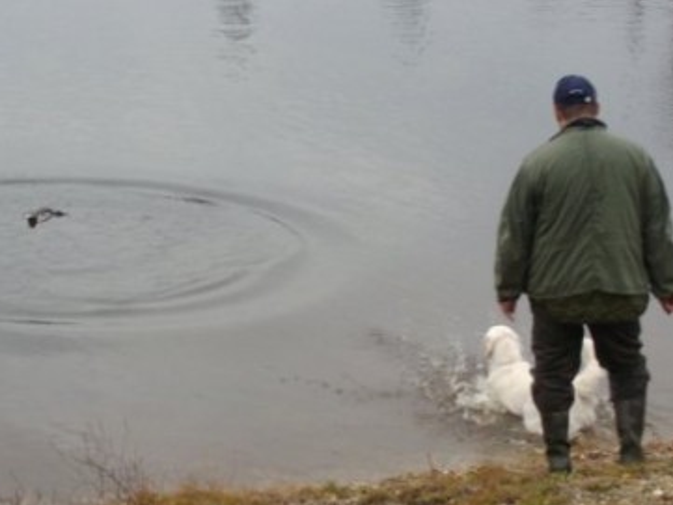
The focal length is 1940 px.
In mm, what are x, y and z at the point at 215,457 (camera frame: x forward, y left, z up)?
(12243, 763, -1290)

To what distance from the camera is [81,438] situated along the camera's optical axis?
12.6 meters

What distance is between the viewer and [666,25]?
1090 inches

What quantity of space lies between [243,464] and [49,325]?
2.96 metres

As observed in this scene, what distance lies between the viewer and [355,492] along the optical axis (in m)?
10.6

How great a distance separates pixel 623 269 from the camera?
30.2 feet

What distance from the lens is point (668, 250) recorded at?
30.7 ft

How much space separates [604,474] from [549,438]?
0.33 m

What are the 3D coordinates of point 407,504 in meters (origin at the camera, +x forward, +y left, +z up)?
(9.90, -0.36, -1.28)

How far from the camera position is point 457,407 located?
1290 centimetres

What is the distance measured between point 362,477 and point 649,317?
405 centimetres

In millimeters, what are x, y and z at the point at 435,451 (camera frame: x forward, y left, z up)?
(12185, -617, -1246)

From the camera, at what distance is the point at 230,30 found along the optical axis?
26.3 metres

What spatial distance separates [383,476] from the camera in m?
11.9

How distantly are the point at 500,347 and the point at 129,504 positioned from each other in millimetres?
3325

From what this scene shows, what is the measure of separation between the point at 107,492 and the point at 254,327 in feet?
11.2

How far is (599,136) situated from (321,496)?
270cm

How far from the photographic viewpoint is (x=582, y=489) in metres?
9.55
